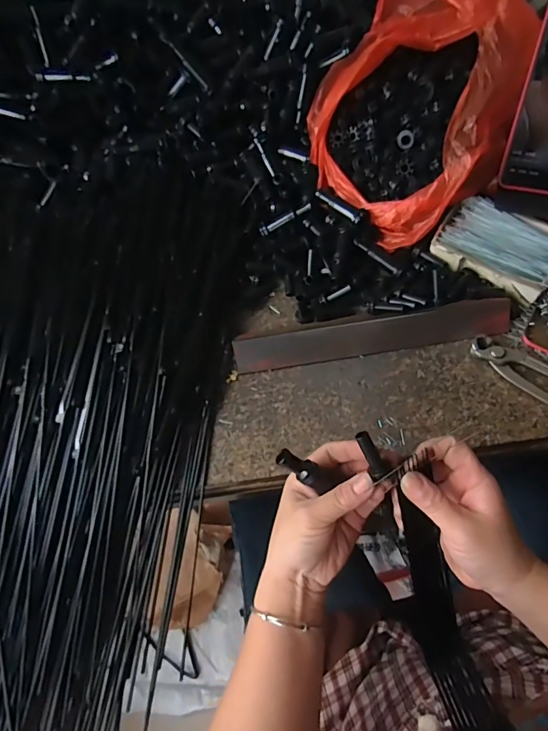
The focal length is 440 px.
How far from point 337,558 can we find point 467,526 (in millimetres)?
105

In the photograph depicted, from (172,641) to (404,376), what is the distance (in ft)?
3.07

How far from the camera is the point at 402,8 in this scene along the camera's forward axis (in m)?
0.49

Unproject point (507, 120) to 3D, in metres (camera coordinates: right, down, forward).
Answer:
(0.233, -0.243, 0.415)

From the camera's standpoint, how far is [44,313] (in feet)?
1.57

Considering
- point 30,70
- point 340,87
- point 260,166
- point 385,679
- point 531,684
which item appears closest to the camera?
point 531,684

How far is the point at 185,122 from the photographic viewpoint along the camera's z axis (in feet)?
1.85

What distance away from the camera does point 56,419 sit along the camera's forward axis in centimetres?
43.6

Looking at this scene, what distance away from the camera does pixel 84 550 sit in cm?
39.5

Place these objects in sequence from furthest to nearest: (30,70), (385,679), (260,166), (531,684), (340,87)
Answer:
1. (30,70)
2. (260,166)
3. (340,87)
4. (385,679)
5. (531,684)

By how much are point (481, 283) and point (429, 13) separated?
0.989 feet

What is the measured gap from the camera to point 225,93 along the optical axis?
0.56 metres

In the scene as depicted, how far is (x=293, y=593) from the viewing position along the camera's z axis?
0.32m

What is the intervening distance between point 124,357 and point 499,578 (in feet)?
1.25

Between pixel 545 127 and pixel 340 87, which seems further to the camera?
pixel 340 87

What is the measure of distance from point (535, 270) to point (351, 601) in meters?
0.42

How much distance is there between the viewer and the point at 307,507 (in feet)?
1.04

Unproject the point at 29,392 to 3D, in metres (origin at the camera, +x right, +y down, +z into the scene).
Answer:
(-0.229, 0.028, 0.451)

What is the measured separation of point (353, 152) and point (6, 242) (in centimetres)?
39.4

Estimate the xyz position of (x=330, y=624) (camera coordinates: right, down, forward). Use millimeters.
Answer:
(64, 288, 468)

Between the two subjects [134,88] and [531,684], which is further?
[134,88]

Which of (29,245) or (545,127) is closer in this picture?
(545,127)

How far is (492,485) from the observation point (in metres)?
0.29
